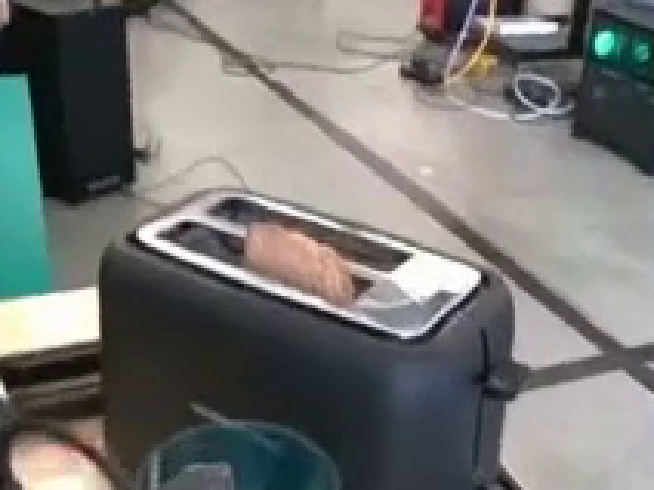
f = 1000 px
closer to camera (the toast slice vs the point at (368, 152)): The toast slice
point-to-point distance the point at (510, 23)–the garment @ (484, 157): Not in this picture
